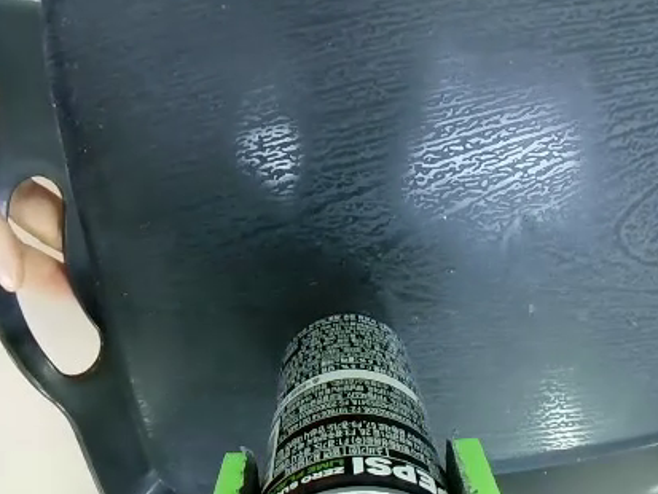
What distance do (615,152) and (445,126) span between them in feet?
0.242

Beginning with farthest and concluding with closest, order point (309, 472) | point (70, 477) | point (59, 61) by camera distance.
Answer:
point (70, 477), point (59, 61), point (309, 472)

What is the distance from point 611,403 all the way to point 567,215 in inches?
4.09

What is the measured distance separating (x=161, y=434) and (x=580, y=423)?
212 millimetres

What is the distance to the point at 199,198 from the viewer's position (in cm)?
23.0

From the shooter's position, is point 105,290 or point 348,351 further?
point 105,290

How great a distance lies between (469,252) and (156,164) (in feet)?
0.435

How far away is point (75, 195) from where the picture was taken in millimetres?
229

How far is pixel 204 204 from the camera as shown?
0.231 meters

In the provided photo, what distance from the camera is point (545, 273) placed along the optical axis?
237 millimetres

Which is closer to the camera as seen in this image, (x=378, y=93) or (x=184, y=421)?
(x=378, y=93)

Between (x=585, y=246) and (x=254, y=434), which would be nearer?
(x=585, y=246)

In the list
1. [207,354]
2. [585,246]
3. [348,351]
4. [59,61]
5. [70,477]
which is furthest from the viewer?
[70,477]

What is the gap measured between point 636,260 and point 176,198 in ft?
0.659

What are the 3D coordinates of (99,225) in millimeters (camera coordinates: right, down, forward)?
(-98, -11, 234)

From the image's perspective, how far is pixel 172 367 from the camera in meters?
0.258

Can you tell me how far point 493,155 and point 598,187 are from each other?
0.160 ft

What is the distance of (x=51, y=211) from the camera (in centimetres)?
22.2

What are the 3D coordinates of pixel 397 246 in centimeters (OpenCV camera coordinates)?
(2.8, -0.1, 23.5)

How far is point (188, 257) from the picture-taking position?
0.784 ft

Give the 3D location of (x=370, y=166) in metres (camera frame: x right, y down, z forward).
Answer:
(0.016, -0.032, 0.225)

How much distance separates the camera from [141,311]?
9.76 inches

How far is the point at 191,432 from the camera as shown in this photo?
10.64 inches
